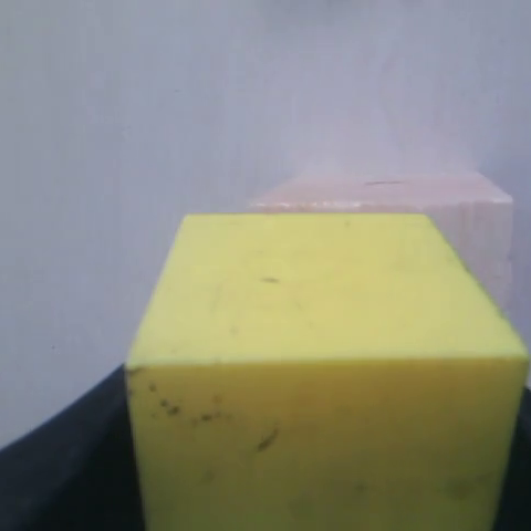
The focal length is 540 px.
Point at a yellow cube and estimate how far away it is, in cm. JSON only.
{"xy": [328, 375], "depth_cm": 7.4}
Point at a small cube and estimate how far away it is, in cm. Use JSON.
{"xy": [469, 209], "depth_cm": 15.2}
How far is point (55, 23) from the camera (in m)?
0.24
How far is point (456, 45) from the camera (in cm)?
21.7
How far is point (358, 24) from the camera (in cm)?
22.1
